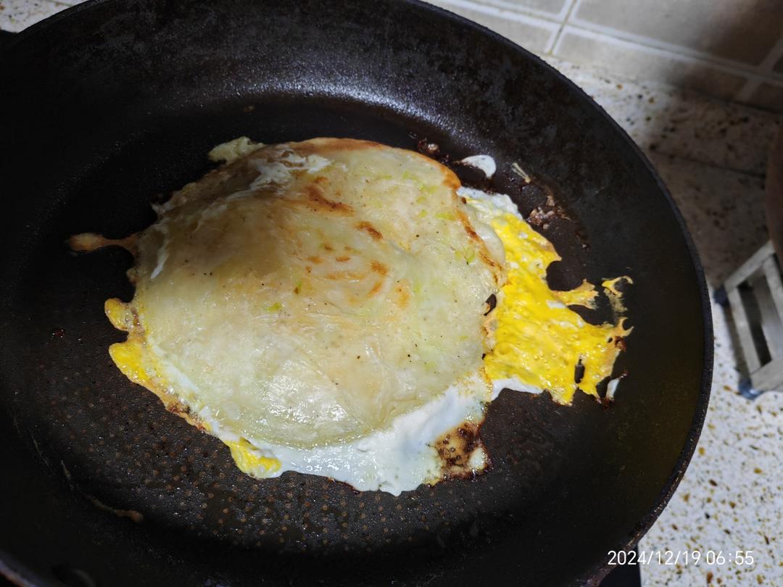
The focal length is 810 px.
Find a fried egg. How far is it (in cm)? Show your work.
Location: (349, 314)
Opposite edges: (70, 243), (618, 345)
Apparent size = √((618 - 70)² + (345 - 243)²) = 557 px
Actual size ≈ 21.5 cm
Depth = focal length × actual size / apparent size = 810 × 21.5 / 557 = 31.3 cm
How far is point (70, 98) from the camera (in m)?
0.339
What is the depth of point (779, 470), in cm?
35.6
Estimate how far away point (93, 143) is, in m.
0.346
